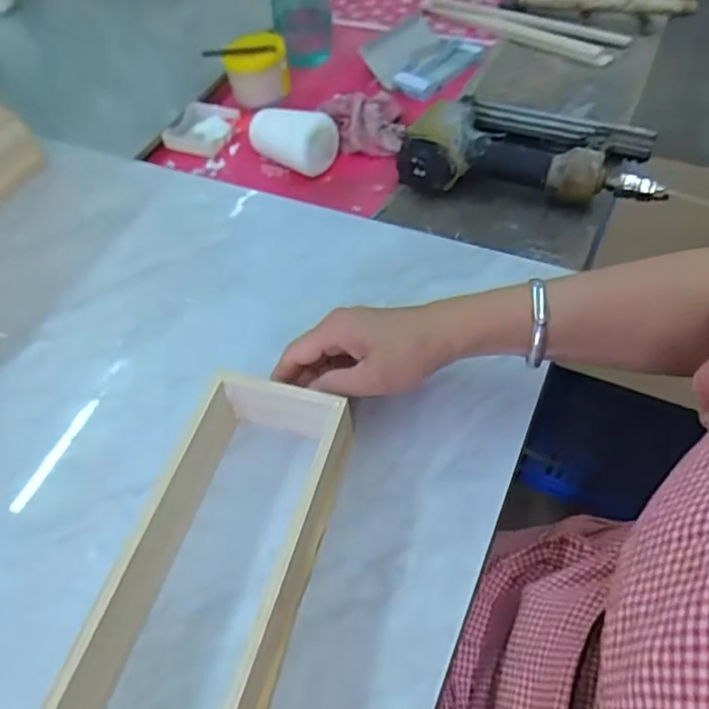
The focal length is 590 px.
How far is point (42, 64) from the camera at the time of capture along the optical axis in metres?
0.866

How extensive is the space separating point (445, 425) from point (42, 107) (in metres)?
0.758

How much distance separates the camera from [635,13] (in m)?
0.767

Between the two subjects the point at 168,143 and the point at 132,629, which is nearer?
the point at 132,629

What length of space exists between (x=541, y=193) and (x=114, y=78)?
0.624 meters

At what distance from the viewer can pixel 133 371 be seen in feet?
1.653

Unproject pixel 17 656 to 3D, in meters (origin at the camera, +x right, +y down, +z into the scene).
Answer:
(-0.217, 0.194, 0.377)

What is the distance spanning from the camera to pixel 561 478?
1.062 meters

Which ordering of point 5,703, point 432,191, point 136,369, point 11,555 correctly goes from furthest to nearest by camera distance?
point 432,191, point 136,369, point 11,555, point 5,703

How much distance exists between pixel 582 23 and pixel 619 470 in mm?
717

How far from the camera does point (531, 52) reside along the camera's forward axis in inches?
30.19

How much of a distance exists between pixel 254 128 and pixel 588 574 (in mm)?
561

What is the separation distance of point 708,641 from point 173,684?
1.031 feet

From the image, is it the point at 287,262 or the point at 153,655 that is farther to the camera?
the point at 287,262

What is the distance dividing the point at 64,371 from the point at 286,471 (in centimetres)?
22.8

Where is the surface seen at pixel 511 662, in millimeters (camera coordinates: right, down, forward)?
(98, 193, 366)

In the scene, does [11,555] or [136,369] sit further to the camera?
[136,369]

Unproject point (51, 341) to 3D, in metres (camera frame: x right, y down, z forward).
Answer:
(-0.273, -0.012, 0.528)

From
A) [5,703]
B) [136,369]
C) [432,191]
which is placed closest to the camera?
[5,703]

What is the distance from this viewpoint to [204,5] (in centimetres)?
89.5

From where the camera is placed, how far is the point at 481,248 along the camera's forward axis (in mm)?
548

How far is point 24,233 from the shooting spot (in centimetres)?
60.0

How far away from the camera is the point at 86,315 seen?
0.542 m
